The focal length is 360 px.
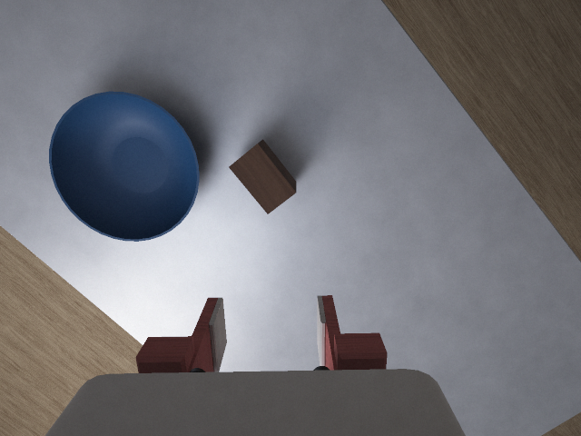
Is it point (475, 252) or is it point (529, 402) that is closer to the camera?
point (475, 252)

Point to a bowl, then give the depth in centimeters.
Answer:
(123, 166), 48.2 centimeters

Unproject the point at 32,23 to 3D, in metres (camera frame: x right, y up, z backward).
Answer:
(-0.318, 0.240, -0.438)

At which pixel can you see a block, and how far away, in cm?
(264, 176), 41.7 cm

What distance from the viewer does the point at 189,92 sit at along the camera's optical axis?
18.01 inches

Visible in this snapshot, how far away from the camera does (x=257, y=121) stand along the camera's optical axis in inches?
18.36

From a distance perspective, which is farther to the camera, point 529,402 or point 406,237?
point 529,402

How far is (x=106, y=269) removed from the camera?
530 mm

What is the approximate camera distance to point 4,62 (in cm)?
45.1

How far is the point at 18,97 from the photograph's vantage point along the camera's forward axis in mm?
463

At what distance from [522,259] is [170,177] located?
0.513 metres

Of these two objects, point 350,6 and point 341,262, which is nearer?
point 350,6

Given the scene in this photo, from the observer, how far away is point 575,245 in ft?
4.680

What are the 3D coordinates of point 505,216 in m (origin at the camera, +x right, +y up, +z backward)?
(0.300, 0.002, -0.497)

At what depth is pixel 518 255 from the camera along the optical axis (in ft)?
1.683

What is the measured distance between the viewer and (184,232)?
511 mm

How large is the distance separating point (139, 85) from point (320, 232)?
309mm

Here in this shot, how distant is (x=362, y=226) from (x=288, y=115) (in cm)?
18.4

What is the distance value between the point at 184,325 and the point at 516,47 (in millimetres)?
1383
